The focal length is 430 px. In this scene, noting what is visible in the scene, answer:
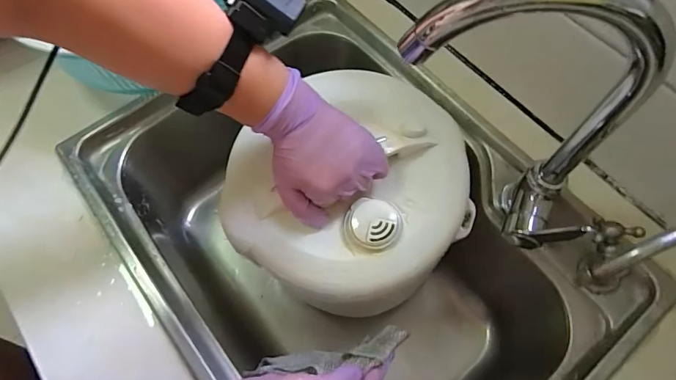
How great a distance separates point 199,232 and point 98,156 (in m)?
0.20

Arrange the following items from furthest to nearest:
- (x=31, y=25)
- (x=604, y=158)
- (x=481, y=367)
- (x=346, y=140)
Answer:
1. (x=481, y=367)
2. (x=604, y=158)
3. (x=346, y=140)
4. (x=31, y=25)

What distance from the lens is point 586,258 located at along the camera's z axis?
1.497 ft

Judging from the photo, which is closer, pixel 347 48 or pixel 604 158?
pixel 604 158

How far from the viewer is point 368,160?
39.1 cm

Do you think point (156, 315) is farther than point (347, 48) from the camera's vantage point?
No

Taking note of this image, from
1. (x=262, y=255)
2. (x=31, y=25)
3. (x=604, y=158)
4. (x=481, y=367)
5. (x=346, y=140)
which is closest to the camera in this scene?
(x=31, y=25)

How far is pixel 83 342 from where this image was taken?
43.3cm

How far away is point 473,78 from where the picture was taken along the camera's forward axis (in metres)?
0.56

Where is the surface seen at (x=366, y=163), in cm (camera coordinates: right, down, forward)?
(2.6, -2.4, 39.0)

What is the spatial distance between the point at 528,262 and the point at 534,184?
222 mm

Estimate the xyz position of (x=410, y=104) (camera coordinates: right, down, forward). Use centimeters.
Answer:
(7.9, -9.2, 46.4)

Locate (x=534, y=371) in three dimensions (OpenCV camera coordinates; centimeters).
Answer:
(24.8, 23.0, 54.4)

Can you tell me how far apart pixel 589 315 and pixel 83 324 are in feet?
1.71

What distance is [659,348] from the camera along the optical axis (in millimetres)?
422

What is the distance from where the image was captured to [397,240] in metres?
0.41

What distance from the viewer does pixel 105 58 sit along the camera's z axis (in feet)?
0.95

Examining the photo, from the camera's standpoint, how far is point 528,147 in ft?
1.72

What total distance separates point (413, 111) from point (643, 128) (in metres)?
0.22

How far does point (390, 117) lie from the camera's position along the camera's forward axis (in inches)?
17.66

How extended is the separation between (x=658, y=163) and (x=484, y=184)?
0.552ft

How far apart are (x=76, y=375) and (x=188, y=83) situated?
1.043ft

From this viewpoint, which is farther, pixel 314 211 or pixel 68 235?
pixel 68 235
